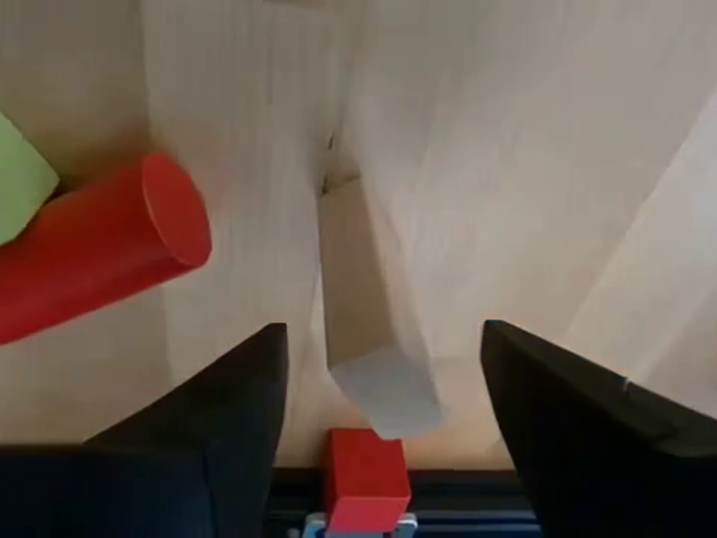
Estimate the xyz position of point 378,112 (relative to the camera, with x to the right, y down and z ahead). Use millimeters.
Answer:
(5, -39, 121)

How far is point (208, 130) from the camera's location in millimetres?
118

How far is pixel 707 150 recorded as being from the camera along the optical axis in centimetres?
13.9

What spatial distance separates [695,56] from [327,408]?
160mm

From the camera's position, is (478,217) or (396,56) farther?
(478,217)

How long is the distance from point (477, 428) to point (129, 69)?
18.8 cm

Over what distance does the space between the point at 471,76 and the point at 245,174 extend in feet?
0.201

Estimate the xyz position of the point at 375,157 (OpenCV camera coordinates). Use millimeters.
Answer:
(4, -29, 128)

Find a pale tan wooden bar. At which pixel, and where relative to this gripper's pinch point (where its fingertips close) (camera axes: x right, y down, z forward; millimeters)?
(368, 317), offset (-3, -10, -19)

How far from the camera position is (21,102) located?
0.354 feet

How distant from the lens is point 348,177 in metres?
0.131

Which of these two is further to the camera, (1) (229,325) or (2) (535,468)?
(1) (229,325)

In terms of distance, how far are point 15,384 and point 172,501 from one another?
0.157m

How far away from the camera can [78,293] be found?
0.110 meters

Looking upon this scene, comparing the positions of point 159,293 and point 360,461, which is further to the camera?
point 360,461

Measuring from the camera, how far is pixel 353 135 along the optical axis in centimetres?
12.4

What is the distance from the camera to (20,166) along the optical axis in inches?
4.33

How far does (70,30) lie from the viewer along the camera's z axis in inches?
3.95

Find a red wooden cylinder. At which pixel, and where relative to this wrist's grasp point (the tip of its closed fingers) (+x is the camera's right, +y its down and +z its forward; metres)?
(75,248), offset (-0.068, -0.023, -0.006)
